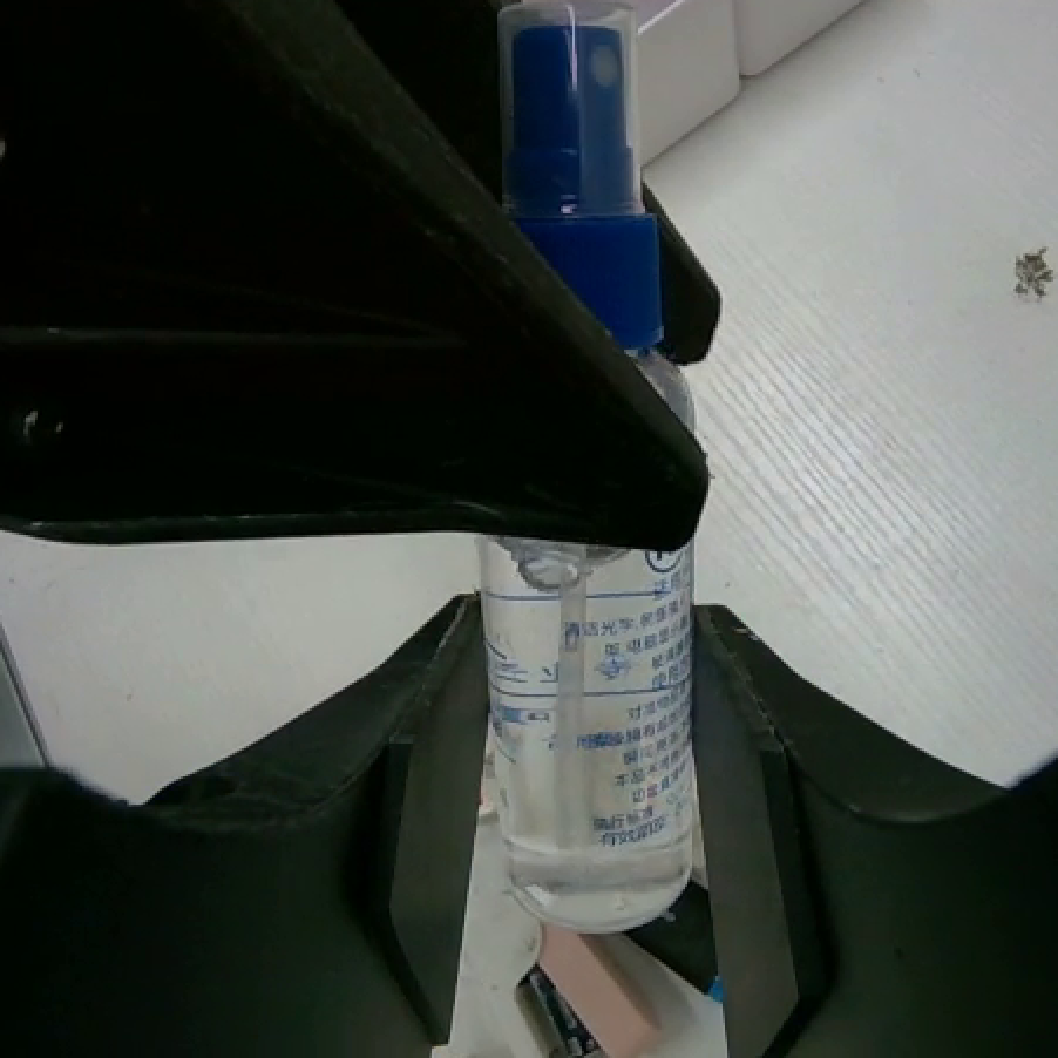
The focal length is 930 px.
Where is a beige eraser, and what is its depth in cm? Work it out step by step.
Pixel: (587, 977)
Edge pixels: (570, 1007), (619, 971)
Span in the image = sqrt((619 - 570)^2 + (1007 - 971)^2) = 61 px
Physical span ≈ 1.8 cm
Depth = focal length * physical span / span in the image = 930 * 1.8 / 61 = 27.4 cm
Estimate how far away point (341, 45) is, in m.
0.079
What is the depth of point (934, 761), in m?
0.082
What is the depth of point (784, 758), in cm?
8.2
